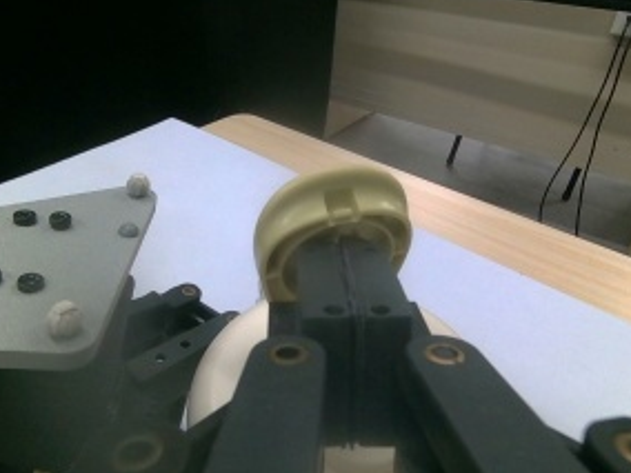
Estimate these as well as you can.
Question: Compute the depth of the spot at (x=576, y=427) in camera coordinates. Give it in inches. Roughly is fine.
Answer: 9

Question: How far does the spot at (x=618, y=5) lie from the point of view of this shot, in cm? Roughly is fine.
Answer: 82

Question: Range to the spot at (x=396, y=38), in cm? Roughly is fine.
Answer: 149

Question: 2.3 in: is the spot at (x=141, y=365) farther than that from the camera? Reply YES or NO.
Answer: YES

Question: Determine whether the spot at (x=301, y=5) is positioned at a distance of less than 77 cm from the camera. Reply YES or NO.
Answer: NO

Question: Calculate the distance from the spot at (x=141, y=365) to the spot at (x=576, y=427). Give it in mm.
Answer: 211

